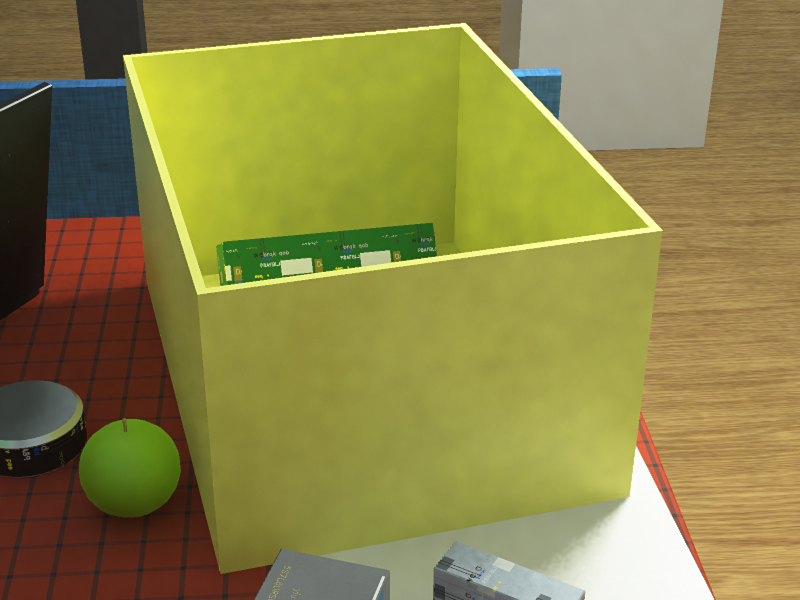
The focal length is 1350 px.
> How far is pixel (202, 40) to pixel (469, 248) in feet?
9.4 feet
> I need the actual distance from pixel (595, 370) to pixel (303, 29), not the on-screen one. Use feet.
10.7 feet
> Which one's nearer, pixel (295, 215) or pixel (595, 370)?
pixel (595, 370)
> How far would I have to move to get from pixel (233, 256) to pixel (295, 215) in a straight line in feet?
0.8 feet
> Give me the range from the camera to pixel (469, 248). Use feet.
4.1 feet
